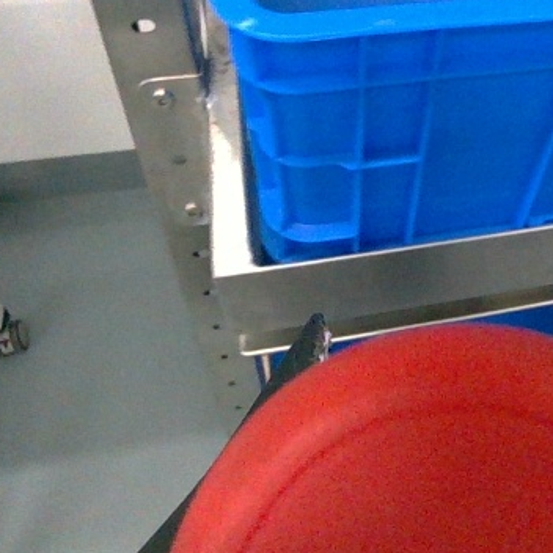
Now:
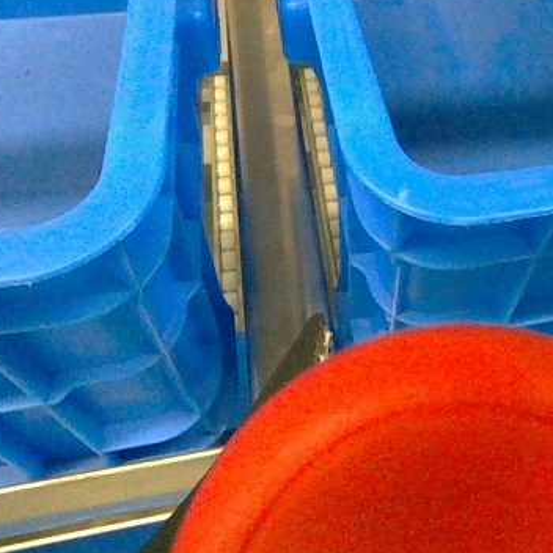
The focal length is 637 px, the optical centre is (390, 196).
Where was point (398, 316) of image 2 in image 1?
[280, 159]
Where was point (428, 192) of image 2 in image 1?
[273, 23]
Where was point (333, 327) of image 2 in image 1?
[254, 204]
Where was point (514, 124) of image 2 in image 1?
hidden
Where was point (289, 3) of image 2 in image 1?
out of view
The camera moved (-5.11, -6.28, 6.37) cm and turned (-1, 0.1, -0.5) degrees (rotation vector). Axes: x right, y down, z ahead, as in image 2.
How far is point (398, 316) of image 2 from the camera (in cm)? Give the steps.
In image 1: (280, 159)
Lens distortion: small
Corrected for the turn = (280, 159) rotated by (1, -0.1, 0.5) degrees = (279, 147)
Shift in y = 147 - 316 = -169 px
Pixels from centre = 147 - 196 = -49 px
Depth = (focal length × move down - pixels from centre × move ahead) / shift = (637 × (-6.28) - (-49) × 6.37) / (-169) = (-4000.36 - (-312.13)) / (-169) = -3688.23 / (-169) = 21.8 cm
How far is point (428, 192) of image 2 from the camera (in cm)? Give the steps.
In image 1: (273, 23)
Lens distortion: small
Corrected for the turn = (273, 23) rotated by (1, -0.1, 0.5) degrees = (273, 10)
Shift in y = 10 - 192 = -182 px
Pixels from centre = 10 - 196 = -186 px
Depth = (focal length × move down - pixels from centre × move ahead) / shift = (637 × (-6.28) - (-186) × 6.37) / (-182) = (-4000.36 - (-1184.82)) / (-182) = -2815.54 / (-182) = 15.5 cm
